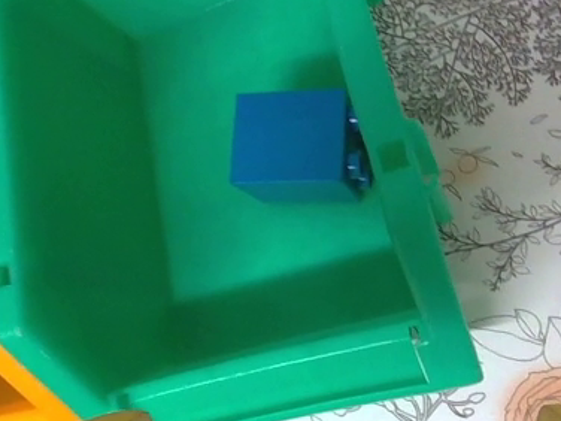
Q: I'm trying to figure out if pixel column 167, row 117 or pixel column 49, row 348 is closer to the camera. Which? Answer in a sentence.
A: Between pixel column 49, row 348 and pixel column 167, row 117, the nearer to the camera turns out to be pixel column 49, row 348.
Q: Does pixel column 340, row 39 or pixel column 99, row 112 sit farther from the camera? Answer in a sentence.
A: Of pixel column 340, row 39 and pixel column 99, row 112, the one farther from the camera is pixel column 99, row 112.
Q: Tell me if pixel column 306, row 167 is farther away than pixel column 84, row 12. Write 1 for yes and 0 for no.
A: 0
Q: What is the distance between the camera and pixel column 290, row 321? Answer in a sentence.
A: The image puts pixel column 290, row 321 at a depth of 213mm.
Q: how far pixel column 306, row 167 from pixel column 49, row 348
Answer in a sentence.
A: From pixel column 306, row 167 to pixel column 49, row 348 it is 91mm.
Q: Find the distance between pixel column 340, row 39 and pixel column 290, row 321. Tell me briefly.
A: Pixel column 340, row 39 and pixel column 290, row 321 are 109mm apart.
